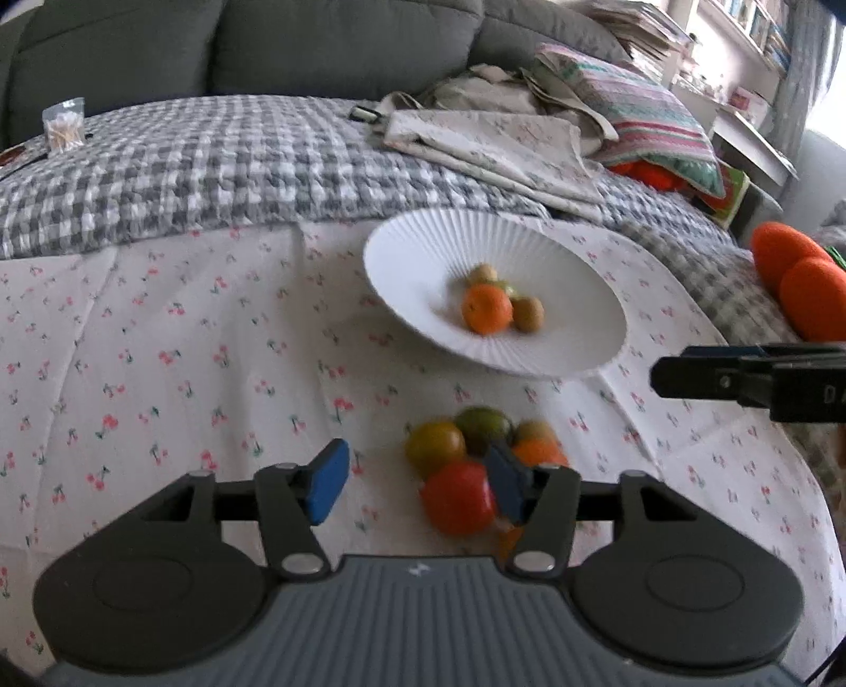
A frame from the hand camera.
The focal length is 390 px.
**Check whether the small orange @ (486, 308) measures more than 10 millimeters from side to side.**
Yes

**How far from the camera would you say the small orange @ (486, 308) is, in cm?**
About 26.8 centimeters

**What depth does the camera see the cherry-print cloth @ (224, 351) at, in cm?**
About 24.0 centimeters

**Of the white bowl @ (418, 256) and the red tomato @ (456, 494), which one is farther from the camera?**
The white bowl

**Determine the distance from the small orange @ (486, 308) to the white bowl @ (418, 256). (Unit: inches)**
About 3.3 inches

